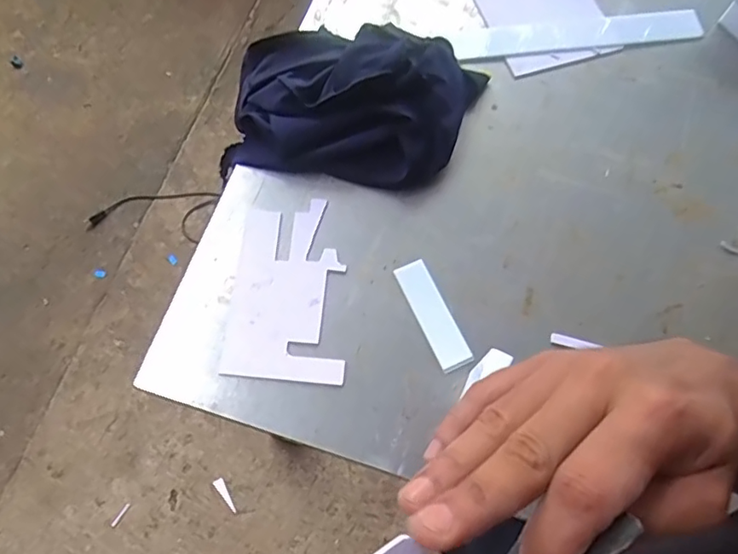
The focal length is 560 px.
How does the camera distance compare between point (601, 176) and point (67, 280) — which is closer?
point (601, 176)

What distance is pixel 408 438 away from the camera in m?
0.626

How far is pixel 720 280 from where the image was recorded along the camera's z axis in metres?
0.704

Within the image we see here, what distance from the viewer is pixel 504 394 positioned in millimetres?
238

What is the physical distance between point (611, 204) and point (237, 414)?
543 millimetres

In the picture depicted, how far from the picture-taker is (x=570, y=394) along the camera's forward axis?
213 millimetres

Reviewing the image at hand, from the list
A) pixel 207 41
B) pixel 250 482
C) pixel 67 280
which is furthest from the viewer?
pixel 207 41

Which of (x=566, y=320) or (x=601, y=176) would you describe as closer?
(x=566, y=320)

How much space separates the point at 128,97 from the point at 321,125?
1.372 m

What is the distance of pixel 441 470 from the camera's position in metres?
0.212

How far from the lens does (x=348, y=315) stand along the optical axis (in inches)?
26.40

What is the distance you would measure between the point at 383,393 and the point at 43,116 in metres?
1.661

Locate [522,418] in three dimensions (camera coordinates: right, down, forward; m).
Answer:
(0.059, 0.054, 0.217)

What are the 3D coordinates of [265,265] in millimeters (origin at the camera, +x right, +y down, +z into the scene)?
(-127, -14, 690)

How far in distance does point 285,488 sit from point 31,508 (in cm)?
59.8

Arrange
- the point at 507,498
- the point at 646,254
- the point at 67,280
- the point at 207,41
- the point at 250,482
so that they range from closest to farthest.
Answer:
the point at 507,498 → the point at 646,254 → the point at 250,482 → the point at 67,280 → the point at 207,41

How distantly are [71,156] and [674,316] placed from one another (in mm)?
1688

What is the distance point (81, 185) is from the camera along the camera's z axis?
166.8cm

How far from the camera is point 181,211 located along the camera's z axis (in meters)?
1.615

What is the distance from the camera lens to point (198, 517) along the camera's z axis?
1.309 metres

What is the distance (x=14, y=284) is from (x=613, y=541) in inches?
66.10

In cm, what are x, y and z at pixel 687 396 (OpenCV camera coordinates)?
(11.9, 4.5, 21.0)
